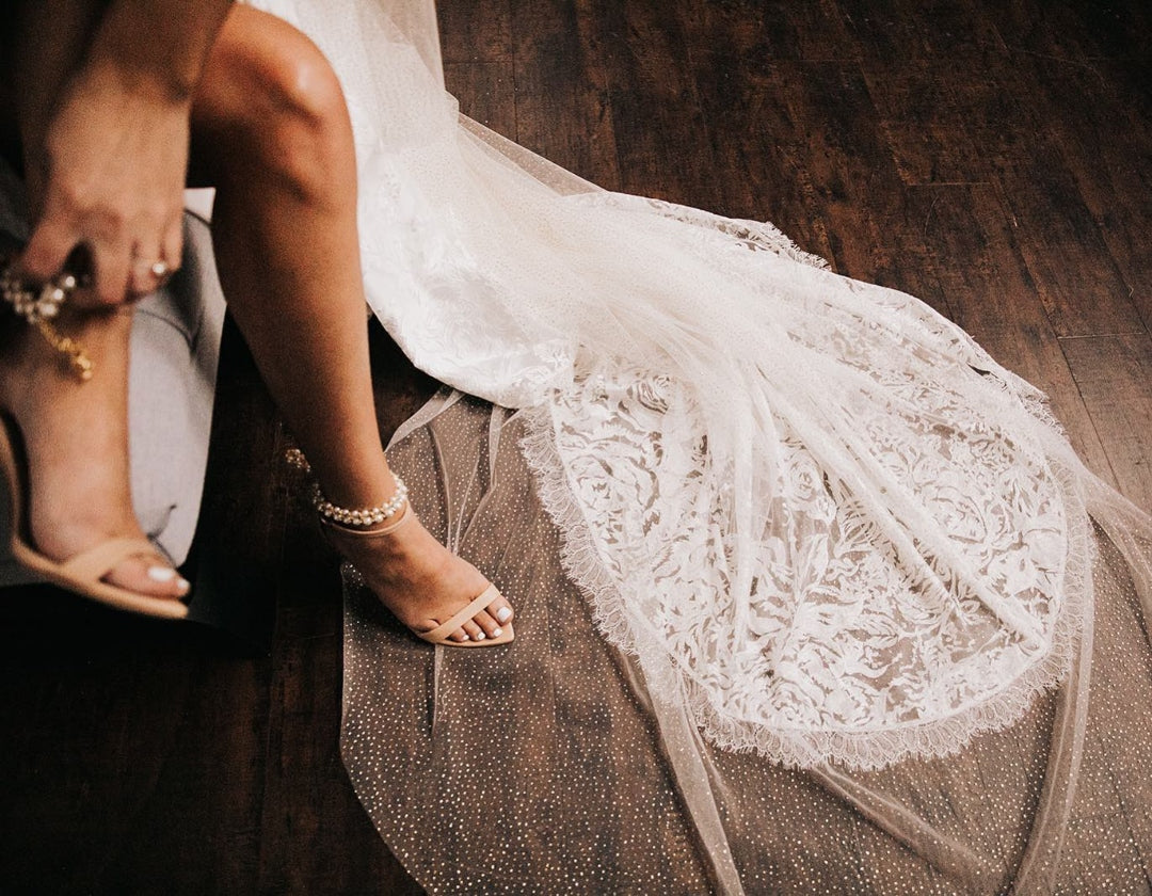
Tell me if the nude strappy sandal located at [447, 625] would slide into a 130 mm opening without touching the sides.
A) Yes
B) No
A) Yes

